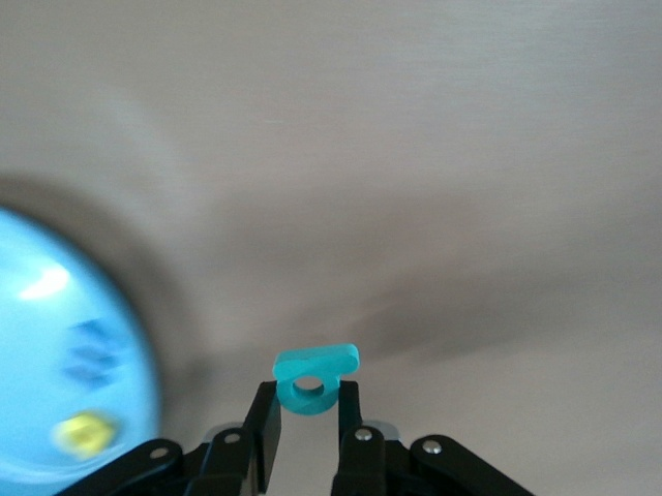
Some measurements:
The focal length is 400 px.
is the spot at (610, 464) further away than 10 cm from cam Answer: yes
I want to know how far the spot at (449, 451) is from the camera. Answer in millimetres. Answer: Estimated at 107 mm.
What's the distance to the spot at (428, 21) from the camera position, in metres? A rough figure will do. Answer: Somewhere near 0.15 m.
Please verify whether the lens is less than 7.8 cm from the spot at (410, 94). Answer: no
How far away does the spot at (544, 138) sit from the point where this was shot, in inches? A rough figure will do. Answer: It's about 6 in away.
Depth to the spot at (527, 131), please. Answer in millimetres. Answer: The spot at (527, 131) sits about 157 mm away.
